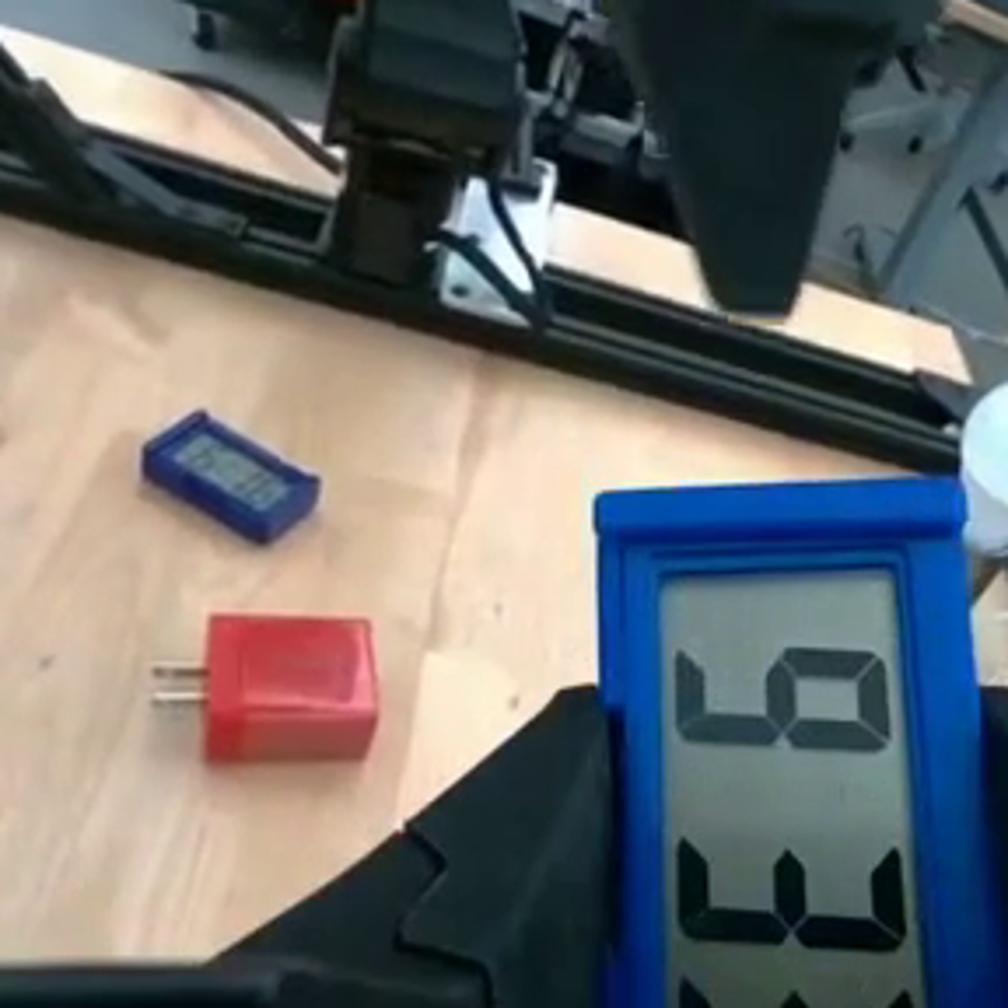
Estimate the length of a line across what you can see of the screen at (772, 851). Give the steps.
Real size ≈ 2.1 cm
Edge pixels: (665, 857), (913, 844)
Apparent size = sqrt((913 - 665)^2 + (857 - 844)^2) = 248 px
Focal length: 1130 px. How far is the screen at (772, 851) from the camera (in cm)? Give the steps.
Depth = focal length * real size / apparent size = 1130 * 2.1 / 248 = 9.6 cm
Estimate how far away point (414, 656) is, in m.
0.44
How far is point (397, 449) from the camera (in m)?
0.53
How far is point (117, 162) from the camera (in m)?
0.55
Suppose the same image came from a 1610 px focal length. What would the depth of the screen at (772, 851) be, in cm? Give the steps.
Depth = focal length * real size / apparent size = 1610 * 2.1 / 248 = 13.6 cm
